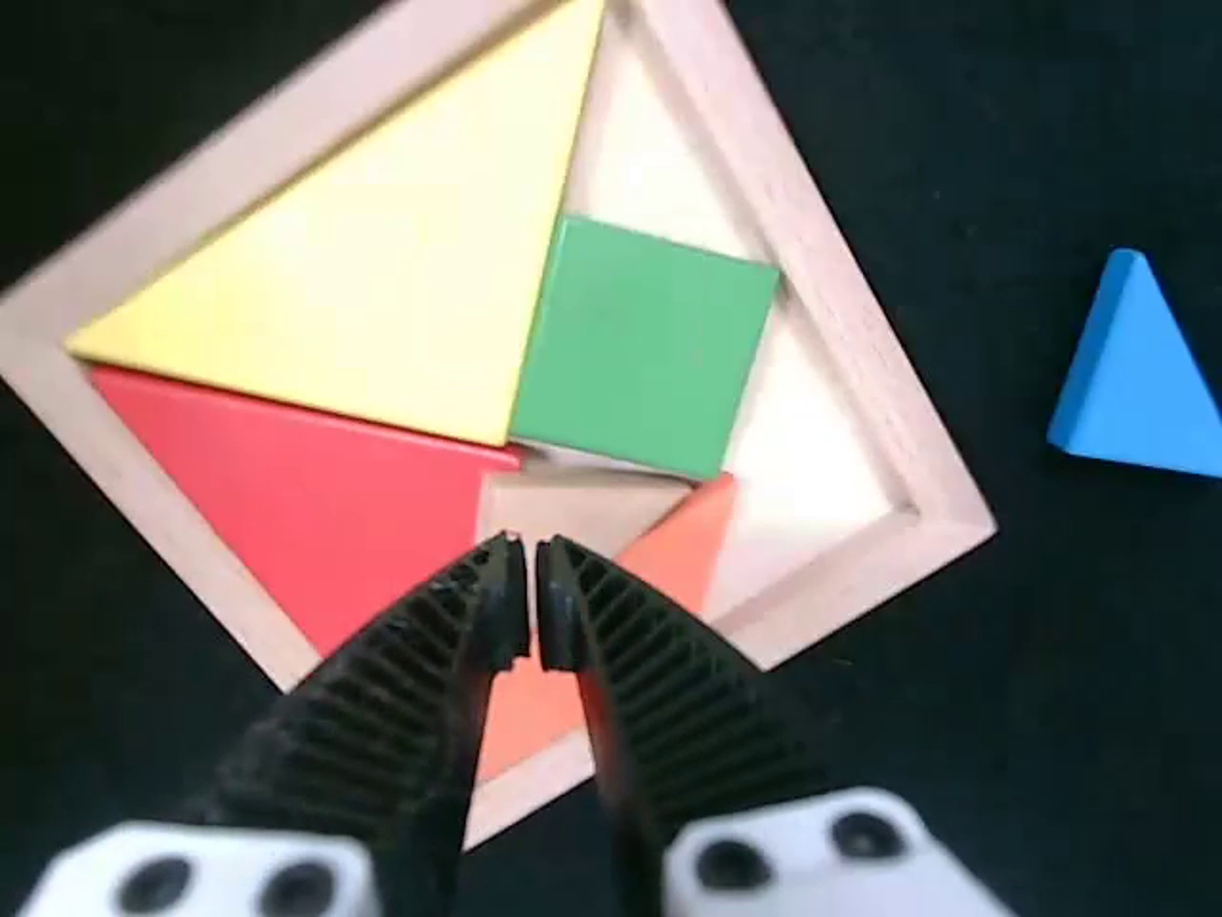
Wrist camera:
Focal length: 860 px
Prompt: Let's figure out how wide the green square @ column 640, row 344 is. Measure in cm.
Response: It measures about 3.6 centimeters.

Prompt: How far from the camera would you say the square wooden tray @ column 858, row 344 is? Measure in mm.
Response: Close to 145 millimeters.

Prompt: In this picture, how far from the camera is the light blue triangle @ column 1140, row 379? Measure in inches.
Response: It's 5.7 inches away.

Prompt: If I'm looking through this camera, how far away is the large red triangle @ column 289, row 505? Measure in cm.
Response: 14.5 centimeters.

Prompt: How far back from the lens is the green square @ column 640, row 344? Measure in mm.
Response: Around 141 millimeters.

